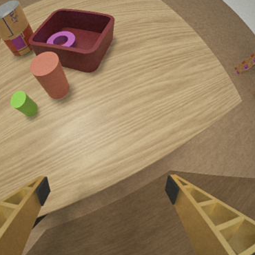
Find the distance between the bin at (x=83, y=33) and the can at (x=12, y=27).
Just about 156 millimetres.
How much distance separates the camera from the surface at (x=151, y=89)?
Estimated at 270 millimetres.
Please report the distance between the lens and the can at (x=12, y=27).
Approximately 162 millimetres.
Work out which of the surface at (x=93, y=52) and the cylinder at (x=23, y=103) is closer to the camera.
The cylinder at (x=23, y=103) is in front.
what's the real distance the cylinder at (x=23, y=103) to the surface at (x=216, y=176)
The distance is about 705 millimetres.
